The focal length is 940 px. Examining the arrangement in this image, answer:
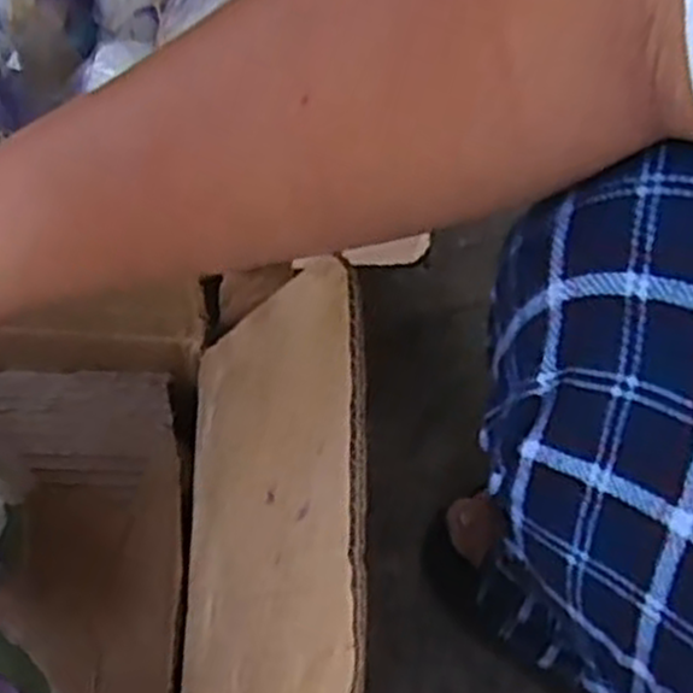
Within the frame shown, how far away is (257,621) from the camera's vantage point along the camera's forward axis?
1.142 feet

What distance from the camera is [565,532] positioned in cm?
29.2

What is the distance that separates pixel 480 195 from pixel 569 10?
0.173 feet

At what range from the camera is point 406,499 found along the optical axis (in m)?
0.667

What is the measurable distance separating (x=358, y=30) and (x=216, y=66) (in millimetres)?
37

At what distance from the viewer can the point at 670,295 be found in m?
0.263

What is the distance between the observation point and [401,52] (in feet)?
0.816

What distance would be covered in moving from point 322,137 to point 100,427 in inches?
11.20

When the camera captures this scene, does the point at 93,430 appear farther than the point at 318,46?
Yes

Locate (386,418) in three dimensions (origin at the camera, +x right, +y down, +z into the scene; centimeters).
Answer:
(2.6, 5.3, 67.3)

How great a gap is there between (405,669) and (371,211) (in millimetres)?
426

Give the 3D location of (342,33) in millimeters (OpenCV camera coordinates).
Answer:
(-2, -78, 250)

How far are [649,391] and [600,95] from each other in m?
0.078

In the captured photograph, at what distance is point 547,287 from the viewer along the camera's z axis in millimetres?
289

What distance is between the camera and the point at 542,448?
295 mm

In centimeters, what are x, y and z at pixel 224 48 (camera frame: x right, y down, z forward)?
(-3.3, -7.7, 25.6)

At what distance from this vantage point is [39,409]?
0.483 metres

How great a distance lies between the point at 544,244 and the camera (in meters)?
0.295

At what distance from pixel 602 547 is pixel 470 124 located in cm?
12.7
